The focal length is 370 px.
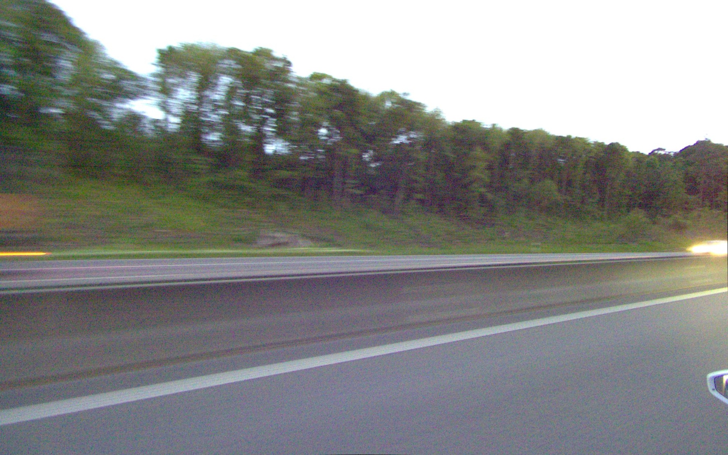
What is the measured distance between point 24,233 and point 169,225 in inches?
1217

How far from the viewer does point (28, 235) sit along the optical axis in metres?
12.0

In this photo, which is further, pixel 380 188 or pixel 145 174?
pixel 380 188

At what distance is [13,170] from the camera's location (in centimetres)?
1182

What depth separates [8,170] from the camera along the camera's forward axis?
11738mm

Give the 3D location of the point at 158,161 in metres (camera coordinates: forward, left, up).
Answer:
(55.83, 31.18, 9.84)

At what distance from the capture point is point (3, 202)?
11.7 metres

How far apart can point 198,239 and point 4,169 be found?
28.7m

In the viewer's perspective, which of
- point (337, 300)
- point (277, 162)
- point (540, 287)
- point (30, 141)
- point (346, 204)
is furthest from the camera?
point (346, 204)

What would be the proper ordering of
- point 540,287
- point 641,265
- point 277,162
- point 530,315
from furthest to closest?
point 277,162
point 641,265
point 540,287
point 530,315

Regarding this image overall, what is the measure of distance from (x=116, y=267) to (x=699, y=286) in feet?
66.3

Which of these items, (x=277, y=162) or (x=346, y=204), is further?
(x=346, y=204)

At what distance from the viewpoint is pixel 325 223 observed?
5632cm

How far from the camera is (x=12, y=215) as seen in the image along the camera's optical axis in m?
11.8

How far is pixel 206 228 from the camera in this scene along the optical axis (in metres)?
43.1

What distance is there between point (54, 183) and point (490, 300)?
46.0 feet

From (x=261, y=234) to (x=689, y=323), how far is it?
142ft

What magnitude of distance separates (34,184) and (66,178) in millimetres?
853

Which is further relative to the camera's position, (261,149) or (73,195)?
(261,149)

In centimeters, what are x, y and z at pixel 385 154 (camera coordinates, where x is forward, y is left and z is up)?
(6628, -338, 1298)

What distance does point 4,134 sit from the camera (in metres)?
43.9

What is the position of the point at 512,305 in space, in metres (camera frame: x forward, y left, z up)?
(6.92, -2.69, -1.34)

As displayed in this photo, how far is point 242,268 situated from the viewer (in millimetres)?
15836
